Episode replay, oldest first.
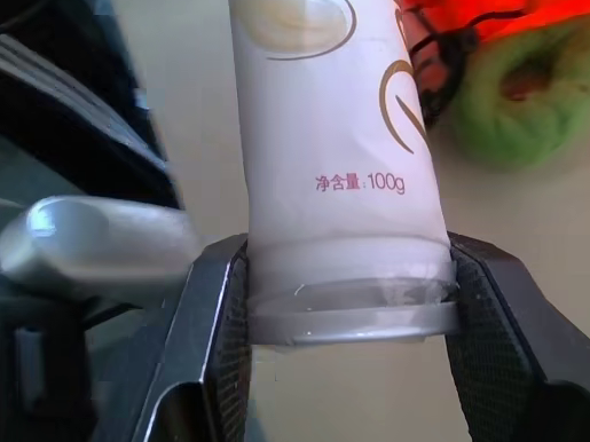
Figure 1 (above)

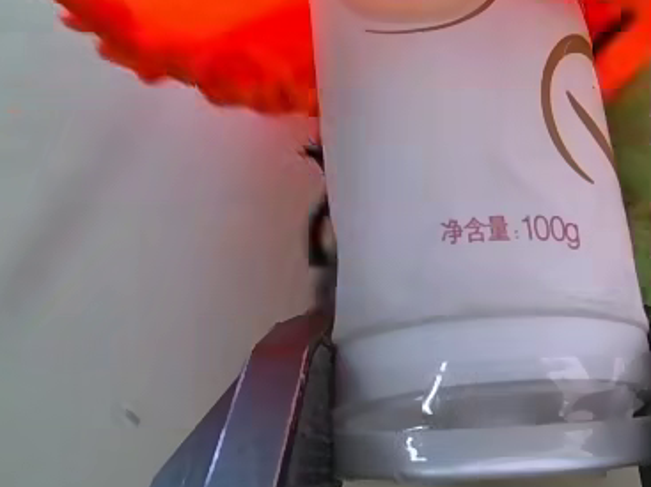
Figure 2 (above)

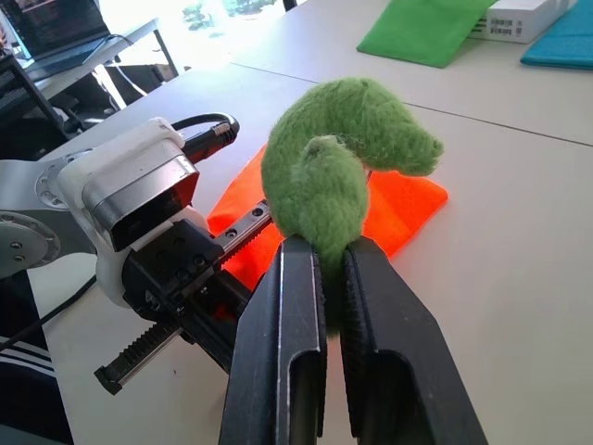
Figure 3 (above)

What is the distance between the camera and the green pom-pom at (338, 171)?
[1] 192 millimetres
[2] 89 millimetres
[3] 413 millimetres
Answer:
[2]
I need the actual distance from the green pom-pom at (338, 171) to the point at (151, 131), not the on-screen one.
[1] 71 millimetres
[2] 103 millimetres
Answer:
[2]
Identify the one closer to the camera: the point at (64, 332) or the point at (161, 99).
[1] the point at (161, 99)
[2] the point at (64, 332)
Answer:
[2]
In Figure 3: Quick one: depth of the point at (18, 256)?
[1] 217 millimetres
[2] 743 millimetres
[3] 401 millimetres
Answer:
[1]
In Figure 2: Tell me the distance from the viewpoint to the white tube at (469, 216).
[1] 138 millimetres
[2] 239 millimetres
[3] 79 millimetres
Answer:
[3]
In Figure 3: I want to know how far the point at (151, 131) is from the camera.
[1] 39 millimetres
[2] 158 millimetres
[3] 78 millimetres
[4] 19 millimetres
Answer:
[2]
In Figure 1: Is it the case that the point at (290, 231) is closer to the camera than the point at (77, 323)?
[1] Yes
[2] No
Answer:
[1]
